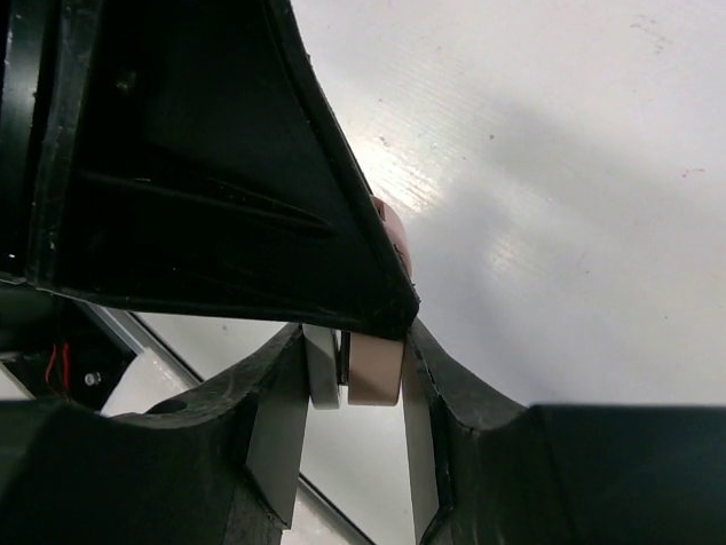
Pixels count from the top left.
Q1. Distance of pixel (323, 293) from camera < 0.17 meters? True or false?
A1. True

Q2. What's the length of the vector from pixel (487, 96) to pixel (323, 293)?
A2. 0.256 meters

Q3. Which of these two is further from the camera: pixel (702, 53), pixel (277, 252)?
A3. Pixel (702, 53)

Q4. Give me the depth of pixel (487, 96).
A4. 0.307 meters

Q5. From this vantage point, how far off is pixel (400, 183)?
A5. 0.325 meters

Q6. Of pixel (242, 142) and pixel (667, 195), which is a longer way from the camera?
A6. Pixel (667, 195)

